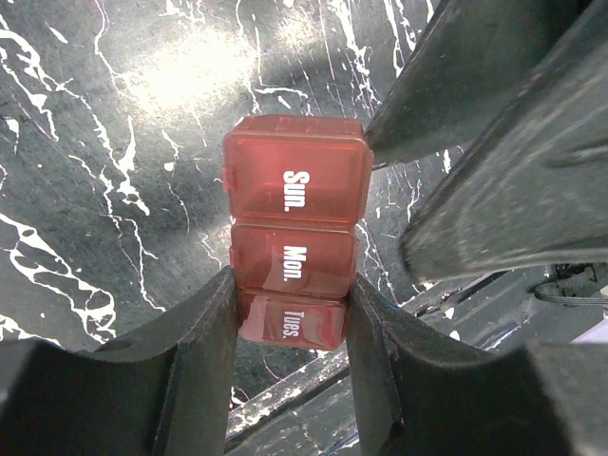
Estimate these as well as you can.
Q: Guess how far the point at (528, 85) is from the lens.
A: 6.8 cm
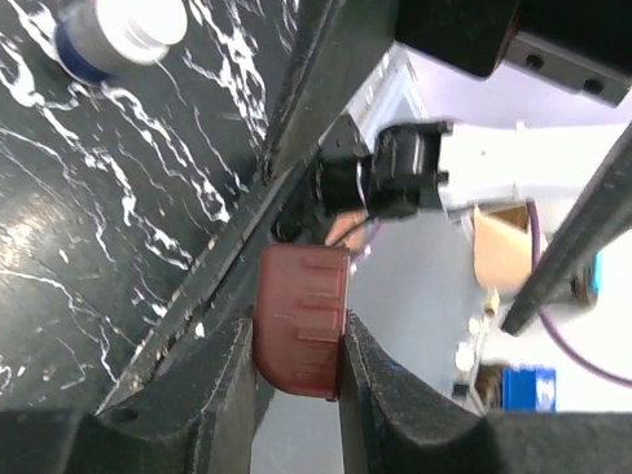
Q: Guess how far the point at (586, 197) is from the lens.
A: 12.3 cm
